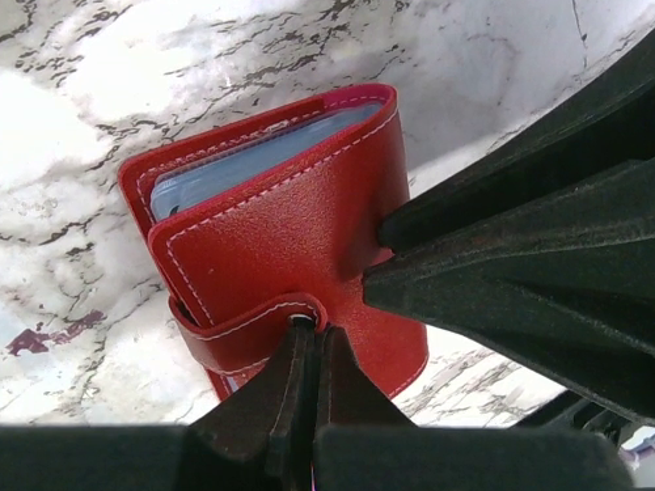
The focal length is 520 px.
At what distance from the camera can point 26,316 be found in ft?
0.452

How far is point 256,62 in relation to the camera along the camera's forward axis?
13.3 centimetres

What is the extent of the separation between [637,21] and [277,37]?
13.9 centimetres

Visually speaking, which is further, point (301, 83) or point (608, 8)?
point (608, 8)

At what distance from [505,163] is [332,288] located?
0.187 ft

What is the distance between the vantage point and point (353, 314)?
0.155m

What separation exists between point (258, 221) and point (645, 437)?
17.84 inches

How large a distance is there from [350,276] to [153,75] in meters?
0.073

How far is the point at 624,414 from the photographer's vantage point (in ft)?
0.381

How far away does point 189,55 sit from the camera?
12.5 centimetres

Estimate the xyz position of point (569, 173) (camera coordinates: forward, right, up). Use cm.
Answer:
(12.1, 5.8, 1.7)

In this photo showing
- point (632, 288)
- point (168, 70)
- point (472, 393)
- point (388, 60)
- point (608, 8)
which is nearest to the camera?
point (632, 288)

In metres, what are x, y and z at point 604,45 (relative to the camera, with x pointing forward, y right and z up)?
(0.184, 0.100, 0.072)

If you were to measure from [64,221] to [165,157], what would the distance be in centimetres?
3.0

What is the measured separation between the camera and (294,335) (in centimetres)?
13.1

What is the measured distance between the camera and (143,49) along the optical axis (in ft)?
0.394

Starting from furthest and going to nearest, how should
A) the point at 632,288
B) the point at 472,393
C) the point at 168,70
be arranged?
the point at 472,393, the point at 168,70, the point at 632,288

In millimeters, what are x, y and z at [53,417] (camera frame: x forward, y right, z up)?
(157, -84, -53)

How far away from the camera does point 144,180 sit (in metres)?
0.130

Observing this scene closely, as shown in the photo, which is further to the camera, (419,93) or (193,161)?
(419,93)

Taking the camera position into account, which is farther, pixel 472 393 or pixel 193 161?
pixel 472 393

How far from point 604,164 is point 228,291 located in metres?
0.094

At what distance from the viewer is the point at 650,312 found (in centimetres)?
10.4
